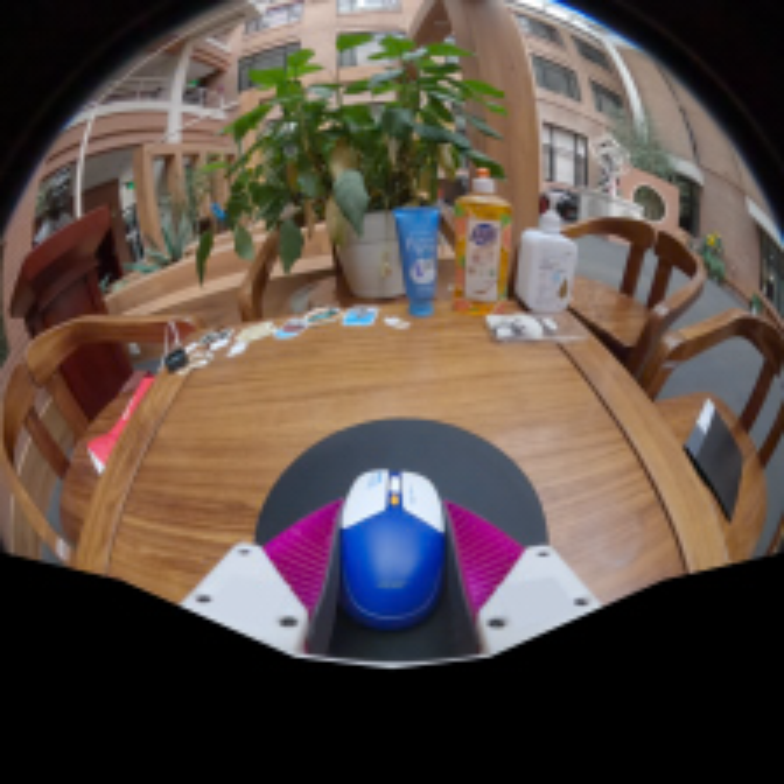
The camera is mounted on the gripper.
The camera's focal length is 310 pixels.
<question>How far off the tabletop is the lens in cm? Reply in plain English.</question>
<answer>The lens's height over the tabletop is 20 centimetres.</answer>
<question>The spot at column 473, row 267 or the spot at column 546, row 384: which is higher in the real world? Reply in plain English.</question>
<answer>The one that's higher is the spot at column 473, row 267.</answer>
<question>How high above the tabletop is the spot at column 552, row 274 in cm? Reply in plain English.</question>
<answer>Measured up from the tabletop, the spot at column 552, row 274 is at 7 centimetres.</answer>
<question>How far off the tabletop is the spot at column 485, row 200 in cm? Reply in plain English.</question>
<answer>Measured up from the tabletop, the spot at column 485, row 200 is at 17 centimetres.</answer>
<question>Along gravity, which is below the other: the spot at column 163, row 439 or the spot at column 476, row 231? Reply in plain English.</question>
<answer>Of the spot at column 163, row 439 and the spot at column 476, row 231, the spot at column 163, row 439 is lower.</answer>
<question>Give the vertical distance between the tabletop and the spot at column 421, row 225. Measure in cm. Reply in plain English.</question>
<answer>Relative to the tabletop, the height of the spot at column 421, row 225 is 13 centimetres.</answer>
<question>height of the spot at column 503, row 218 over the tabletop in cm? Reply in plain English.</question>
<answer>The spot at column 503, row 218 is 15 centimetres above the tabletop.</answer>
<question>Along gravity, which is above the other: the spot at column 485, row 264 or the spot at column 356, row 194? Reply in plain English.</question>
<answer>Of the spot at column 485, row 264 and the spot at column 356, row 194, the spot at column 356, row 194 is higher.</answer>
